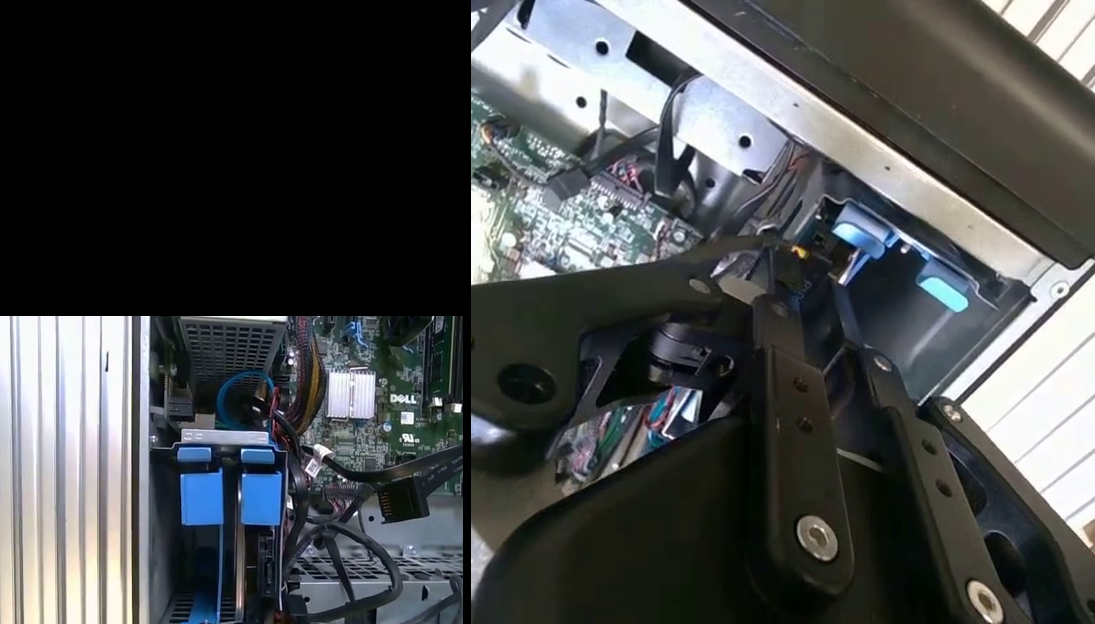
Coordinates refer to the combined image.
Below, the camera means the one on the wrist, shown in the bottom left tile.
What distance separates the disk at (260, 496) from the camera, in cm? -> 16.5 cm
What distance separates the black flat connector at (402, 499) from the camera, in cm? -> 10.9 cm
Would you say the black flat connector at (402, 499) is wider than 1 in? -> no
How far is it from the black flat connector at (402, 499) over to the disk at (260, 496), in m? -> 0.072 m
